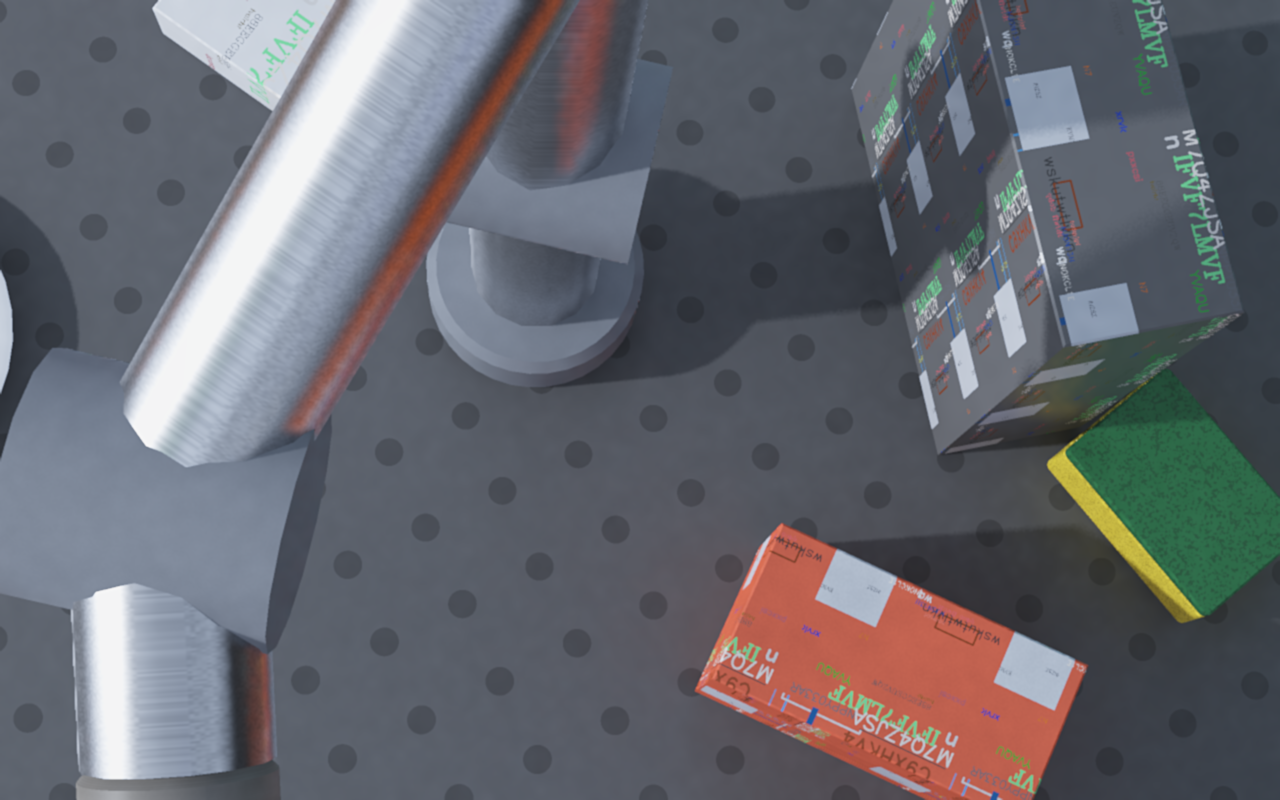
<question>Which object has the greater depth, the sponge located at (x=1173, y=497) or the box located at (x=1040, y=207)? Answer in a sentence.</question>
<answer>It would be the sponge.</answer>
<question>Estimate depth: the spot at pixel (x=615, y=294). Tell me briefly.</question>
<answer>About 876 mm from the camera.</answer>
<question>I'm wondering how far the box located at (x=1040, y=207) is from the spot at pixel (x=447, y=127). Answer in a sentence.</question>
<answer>The distance is about 263 mm.</answer>
